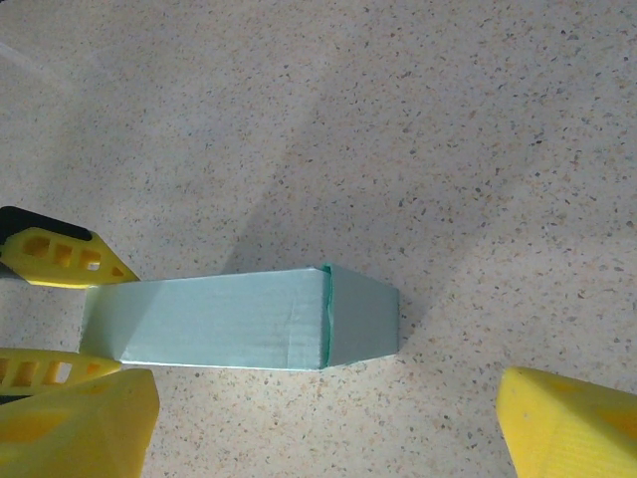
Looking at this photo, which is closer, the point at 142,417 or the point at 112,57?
the point at 142,417

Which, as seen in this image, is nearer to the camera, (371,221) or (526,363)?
(526,363)

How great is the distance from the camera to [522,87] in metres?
0.240

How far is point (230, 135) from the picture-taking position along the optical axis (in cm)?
34.0

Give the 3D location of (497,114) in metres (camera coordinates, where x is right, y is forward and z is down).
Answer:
(0.111, 0.243, -0.081)

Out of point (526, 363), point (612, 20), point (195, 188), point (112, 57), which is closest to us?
point (526, 363)

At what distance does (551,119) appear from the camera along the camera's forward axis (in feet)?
0.750

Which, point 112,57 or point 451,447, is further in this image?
point 112,57

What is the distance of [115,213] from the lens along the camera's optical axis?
0.385m

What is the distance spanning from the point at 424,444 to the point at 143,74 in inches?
17.23

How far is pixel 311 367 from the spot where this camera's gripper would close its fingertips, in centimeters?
5.8

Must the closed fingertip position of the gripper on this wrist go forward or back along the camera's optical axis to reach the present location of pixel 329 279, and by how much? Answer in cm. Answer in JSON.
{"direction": "forward", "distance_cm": 6.7}

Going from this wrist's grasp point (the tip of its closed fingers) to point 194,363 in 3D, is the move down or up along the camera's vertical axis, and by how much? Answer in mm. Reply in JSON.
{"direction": "down", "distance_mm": 19}

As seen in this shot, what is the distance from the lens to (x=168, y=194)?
0.358 metres

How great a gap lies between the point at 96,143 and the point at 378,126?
0.328m

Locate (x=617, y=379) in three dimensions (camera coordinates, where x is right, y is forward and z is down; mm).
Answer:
(145, 188, 67)

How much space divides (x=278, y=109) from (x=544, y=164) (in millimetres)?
204

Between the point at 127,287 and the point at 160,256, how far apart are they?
0.148 m

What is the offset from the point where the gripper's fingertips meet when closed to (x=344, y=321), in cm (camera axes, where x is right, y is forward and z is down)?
(0.9, 7.4, -0.1)

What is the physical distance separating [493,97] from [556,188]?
72 mm

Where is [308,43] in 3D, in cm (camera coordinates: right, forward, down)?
(-1.0, 32.6, -16.8)

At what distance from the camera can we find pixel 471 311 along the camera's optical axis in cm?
22.4

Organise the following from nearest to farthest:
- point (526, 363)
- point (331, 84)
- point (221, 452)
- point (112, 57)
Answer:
point (526, 363), point (221, 452), point (331, 84), point (112, 57)

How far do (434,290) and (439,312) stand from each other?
0.044ft

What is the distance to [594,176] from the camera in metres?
0.212

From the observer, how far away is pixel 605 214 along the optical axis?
20.6 centimetres

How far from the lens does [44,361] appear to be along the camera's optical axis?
0.175m
